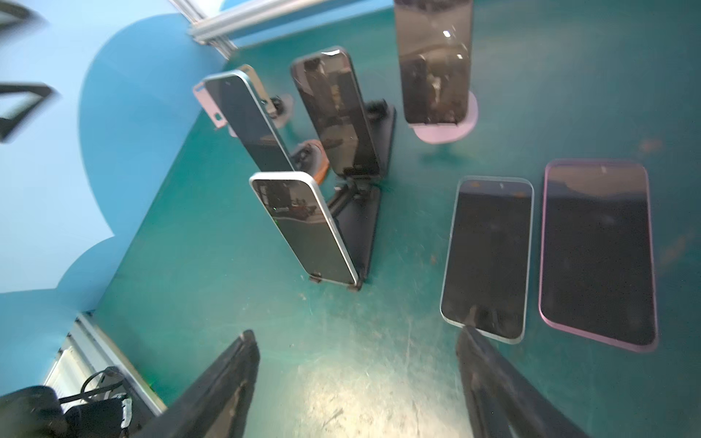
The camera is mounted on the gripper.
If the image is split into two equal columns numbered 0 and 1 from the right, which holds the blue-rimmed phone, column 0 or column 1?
Column 0
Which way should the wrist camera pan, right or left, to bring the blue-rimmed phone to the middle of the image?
Right
